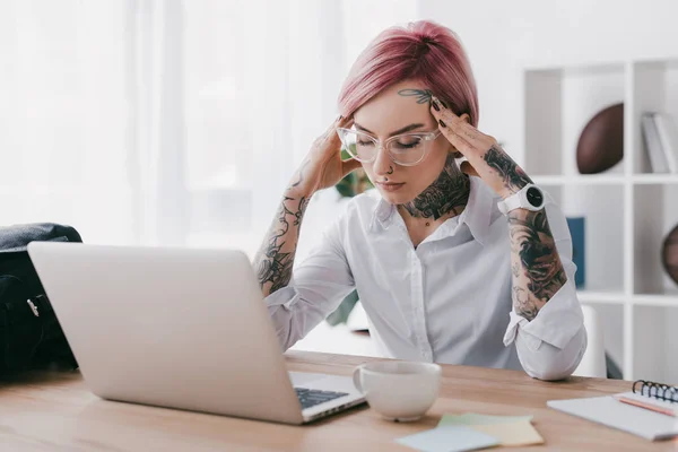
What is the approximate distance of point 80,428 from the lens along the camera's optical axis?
3.40 feet

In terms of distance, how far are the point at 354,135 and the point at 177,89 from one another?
2.10m

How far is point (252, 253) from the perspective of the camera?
11.7 feet

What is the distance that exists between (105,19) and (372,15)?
1195 millimetres

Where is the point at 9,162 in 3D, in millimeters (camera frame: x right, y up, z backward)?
(-1253, 243, -2998)

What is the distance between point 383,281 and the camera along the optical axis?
1734 mm

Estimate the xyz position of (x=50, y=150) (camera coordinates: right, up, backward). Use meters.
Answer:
(-1.14, 0.30, -3.11)

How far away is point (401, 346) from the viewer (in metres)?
1.74

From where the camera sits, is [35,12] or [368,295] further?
[35,12]

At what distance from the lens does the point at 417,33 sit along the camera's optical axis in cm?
158

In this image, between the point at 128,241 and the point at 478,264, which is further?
the point at 128,241

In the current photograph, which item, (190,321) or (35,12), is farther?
(35,12)

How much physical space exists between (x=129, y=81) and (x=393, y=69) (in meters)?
2.13

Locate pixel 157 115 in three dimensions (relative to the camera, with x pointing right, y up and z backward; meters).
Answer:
(-0.79, 0.48, -3.42)

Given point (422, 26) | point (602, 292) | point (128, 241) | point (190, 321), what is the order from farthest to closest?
point (128, 241), point (602, 292), point (422, 26), point (190, 321)

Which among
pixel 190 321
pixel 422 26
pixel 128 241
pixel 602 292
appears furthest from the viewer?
pixel 128 241

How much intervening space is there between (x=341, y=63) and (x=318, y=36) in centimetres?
17

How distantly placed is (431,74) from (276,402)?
0.79m

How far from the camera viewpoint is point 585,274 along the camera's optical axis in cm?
311

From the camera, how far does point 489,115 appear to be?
3.49 metres

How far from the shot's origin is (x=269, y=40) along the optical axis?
3.55 m

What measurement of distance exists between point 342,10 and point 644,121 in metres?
1.52

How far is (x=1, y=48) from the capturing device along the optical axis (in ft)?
9.73
